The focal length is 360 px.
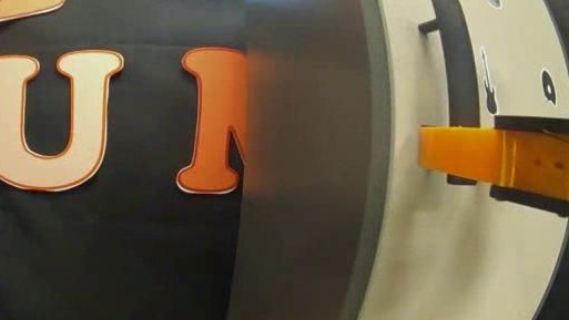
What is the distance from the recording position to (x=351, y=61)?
0.893 feet

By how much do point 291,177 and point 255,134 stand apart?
6.62 inches

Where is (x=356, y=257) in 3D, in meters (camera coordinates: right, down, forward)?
(0.058, 0.078, 0.255)

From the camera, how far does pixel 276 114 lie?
1.477 ft

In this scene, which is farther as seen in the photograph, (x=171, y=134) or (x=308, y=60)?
(x=171, y=134)

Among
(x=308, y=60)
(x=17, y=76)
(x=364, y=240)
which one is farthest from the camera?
(x=17, y=76)

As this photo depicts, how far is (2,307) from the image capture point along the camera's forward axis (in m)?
0.568

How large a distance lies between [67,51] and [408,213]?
2.314ft

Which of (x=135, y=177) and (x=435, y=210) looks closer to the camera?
(x=435, y=210)

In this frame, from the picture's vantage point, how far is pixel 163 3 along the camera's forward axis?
0.694 m

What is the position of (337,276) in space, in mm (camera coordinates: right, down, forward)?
(49, 102, 275)

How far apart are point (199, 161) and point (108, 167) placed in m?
0.184

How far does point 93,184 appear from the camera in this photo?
0.633 metres

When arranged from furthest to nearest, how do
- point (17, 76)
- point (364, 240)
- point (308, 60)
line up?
point (17, 76)
point (308, 60)
point (364, 240)

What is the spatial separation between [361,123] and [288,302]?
225 mm

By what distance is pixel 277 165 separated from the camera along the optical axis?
44.2cm

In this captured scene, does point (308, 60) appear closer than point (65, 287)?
Yes

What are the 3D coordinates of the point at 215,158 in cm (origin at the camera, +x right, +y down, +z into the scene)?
(-13.8, -0.2, 71.1)

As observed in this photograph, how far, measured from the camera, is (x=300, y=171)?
377 millimetres

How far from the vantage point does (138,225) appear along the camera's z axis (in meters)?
0.665

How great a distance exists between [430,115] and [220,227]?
1.852 ft

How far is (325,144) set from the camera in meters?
0.322

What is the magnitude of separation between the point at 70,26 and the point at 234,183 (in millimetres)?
518
